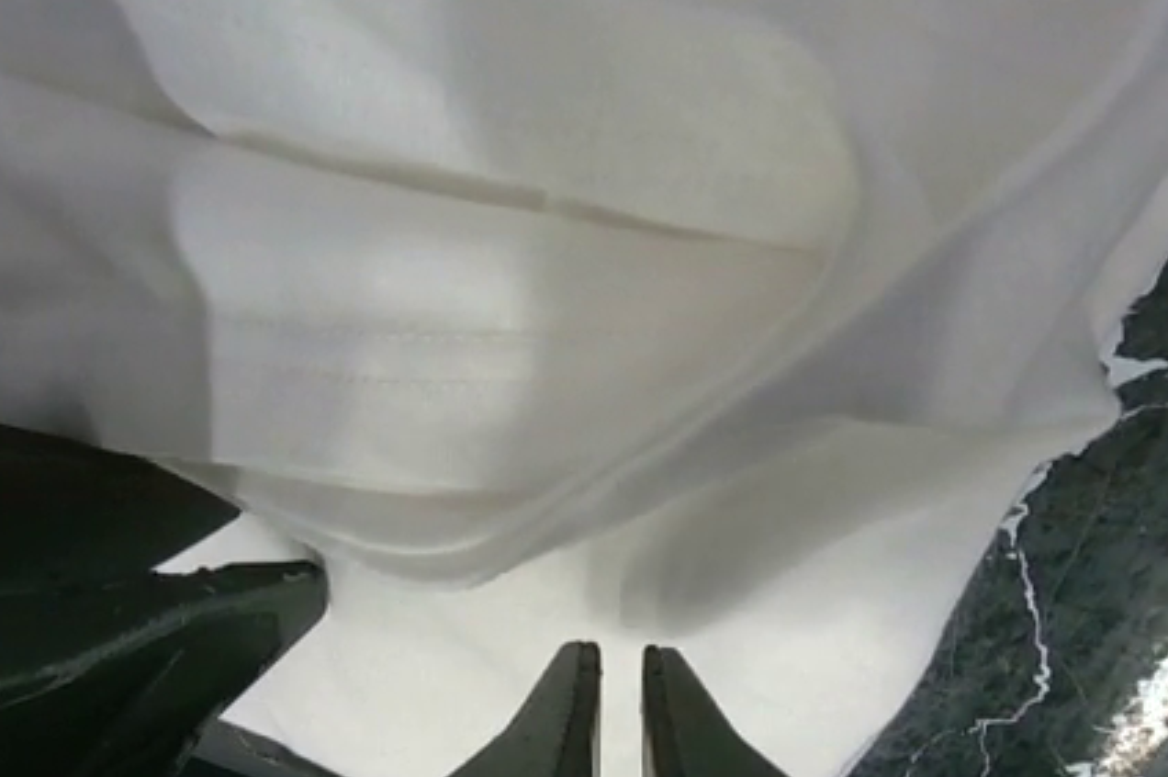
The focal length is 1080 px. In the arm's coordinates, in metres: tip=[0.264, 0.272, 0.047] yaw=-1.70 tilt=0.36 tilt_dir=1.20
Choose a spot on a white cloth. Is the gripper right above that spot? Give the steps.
White cloth: pixel (494, 210)
Spot straight below the gripper: (665, 564)
Error right in the image ≈ -0.020 m
Error up in the image ≈ 0.058 m
Image right, in the arm's axes = (cos(yaw), sin(yaw)) = (cos(-1.70), sin(-1.70)) = (-0.129, -0.992)
Image up, in the arm's axes = (-sin(yaw), cos(yaw)) = (0.992, -0.129)
Move = error right · image right + error up · image up = -0.020 · (-0.129, -0.992) + 0.058 · (0.992, -0.129) = (0.060, 0.012) m
Goal = tip + move = (0.264, 0.272) + (0.060, 0.012) = (0.324, 0.284) m
Length of the move = √(0.060² + 0.012²) = 0.061 m
Lined up (within 0.02 m)? 0.061 ≥ 0.02, so no
